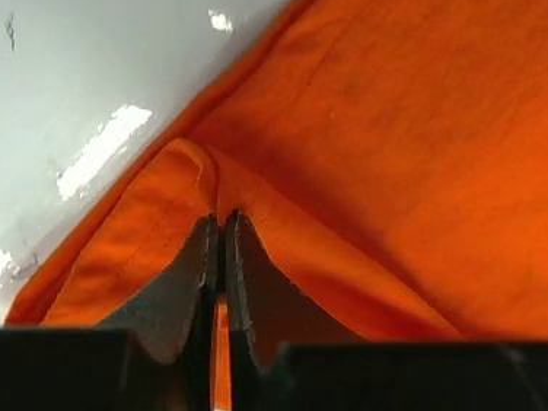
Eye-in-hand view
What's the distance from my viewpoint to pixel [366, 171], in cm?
The distance between the lens and pixel [366, 171] is 18.6 centimetres.
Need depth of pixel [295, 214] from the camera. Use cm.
The estimated depth of pixel [295, 214] from the camera is 18.4 centimetres.
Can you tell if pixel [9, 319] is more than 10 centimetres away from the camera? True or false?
true
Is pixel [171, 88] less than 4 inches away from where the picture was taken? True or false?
false
